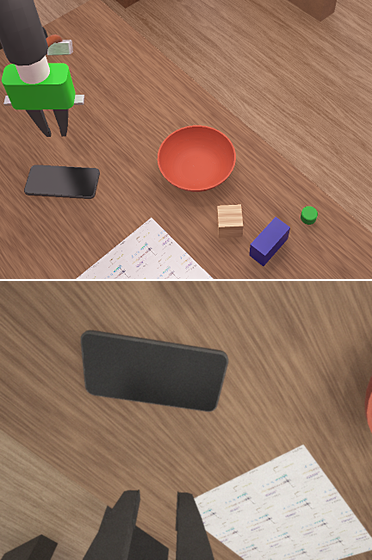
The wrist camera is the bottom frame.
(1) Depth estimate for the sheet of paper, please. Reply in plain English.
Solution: Roughly 15.6 inches from the viewpoint.
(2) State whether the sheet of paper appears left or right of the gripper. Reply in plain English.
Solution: Hmm, right.
